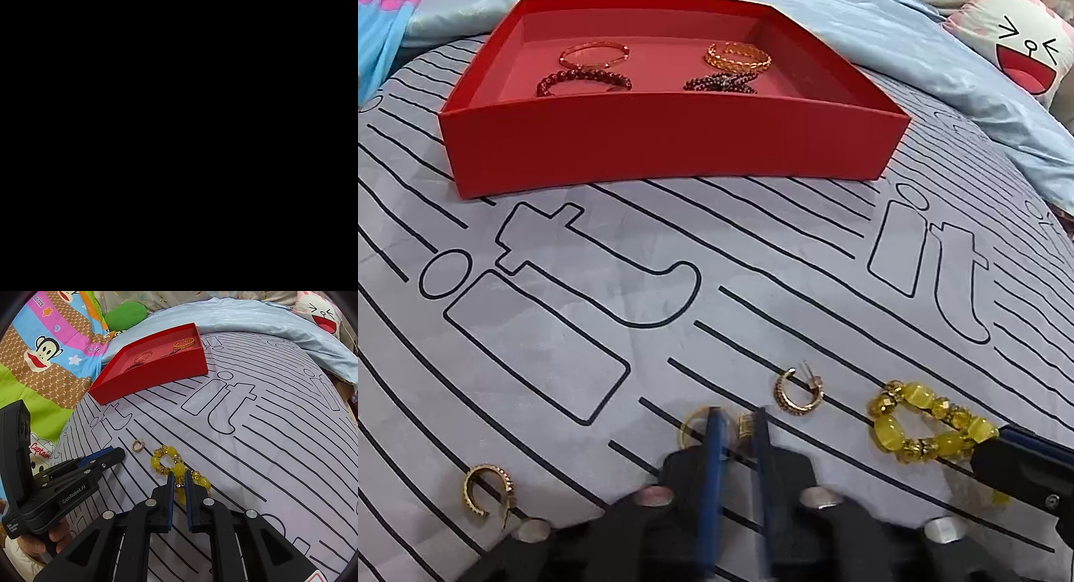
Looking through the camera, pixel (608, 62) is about 27.5 centimetres away.
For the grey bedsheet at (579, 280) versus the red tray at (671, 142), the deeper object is the red tray.
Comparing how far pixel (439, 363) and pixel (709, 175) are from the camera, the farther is pixel (709, 175).
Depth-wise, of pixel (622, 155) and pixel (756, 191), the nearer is pixel (622, 155).
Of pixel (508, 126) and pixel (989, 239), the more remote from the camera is pixel (989, 239).
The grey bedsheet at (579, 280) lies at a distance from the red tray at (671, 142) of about 7.7 centimetres.
